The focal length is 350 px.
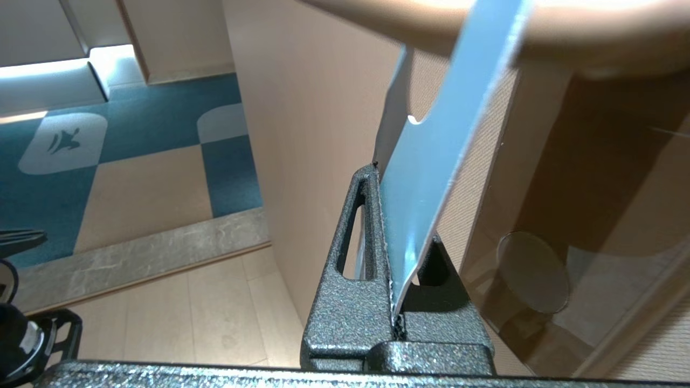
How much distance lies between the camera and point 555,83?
11.3cm

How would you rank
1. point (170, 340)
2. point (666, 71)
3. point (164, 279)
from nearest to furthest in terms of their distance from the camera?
point (666, 71), point (170, 340), point (164, 279)

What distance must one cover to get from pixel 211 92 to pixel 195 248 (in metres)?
1.588

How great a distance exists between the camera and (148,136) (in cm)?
204.9

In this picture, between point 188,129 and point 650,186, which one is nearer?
point 650,186

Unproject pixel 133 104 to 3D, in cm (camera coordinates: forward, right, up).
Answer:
(242.2, -148.9, 63.3)

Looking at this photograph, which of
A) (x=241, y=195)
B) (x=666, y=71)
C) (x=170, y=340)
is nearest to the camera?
(x=666, y=71)

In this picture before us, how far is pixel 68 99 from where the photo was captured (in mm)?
2387

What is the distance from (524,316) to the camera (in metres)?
0.155

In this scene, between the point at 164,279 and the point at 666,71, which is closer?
the point at 666,71

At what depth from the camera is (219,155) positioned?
1862 millimetres

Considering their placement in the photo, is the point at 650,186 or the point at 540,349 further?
the point at 540,349

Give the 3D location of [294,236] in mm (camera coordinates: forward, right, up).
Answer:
(760, -113, -92)

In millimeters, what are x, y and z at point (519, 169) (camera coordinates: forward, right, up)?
(136, 68, 10)

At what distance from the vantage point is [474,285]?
0.599 ft

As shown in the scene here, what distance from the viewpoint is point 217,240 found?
137.0 cm

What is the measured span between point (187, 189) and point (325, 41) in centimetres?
150.8

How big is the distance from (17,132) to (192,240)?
1.723 meters

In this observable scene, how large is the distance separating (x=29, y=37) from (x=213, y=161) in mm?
1559

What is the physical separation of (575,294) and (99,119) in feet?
9.083

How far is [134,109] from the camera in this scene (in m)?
2.357

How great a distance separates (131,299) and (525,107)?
54.46 inches

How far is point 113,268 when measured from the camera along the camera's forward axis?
126.6cm
